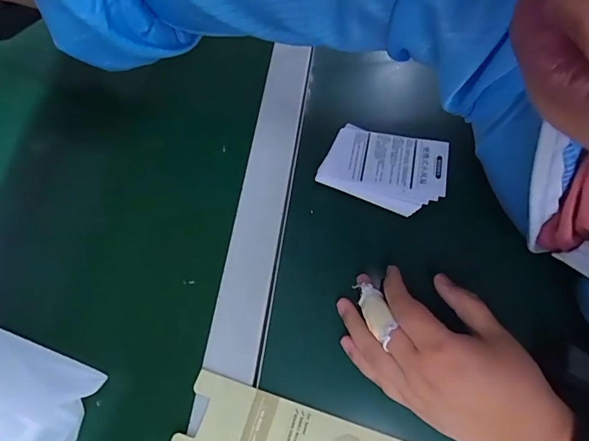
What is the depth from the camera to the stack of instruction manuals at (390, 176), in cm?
36.2
